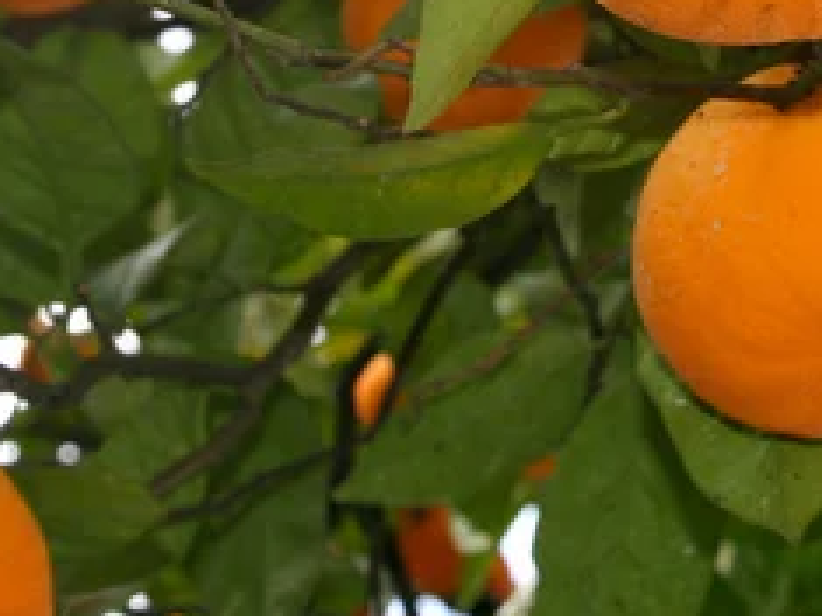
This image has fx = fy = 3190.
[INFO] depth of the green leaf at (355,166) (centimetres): 61.4
